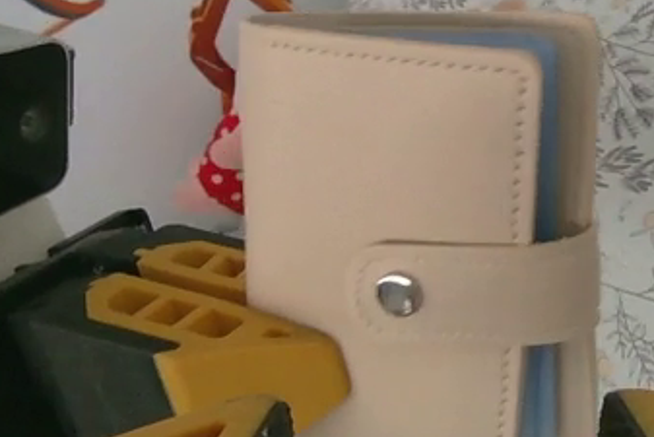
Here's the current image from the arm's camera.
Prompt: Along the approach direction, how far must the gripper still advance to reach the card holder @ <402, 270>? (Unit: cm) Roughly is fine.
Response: That'd be 6 cm.

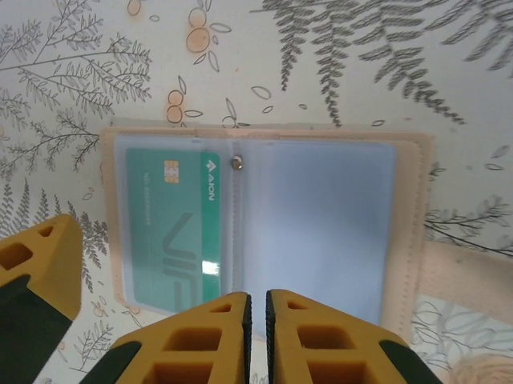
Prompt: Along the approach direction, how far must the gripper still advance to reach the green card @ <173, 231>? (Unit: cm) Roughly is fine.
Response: That'd be 8 cm.

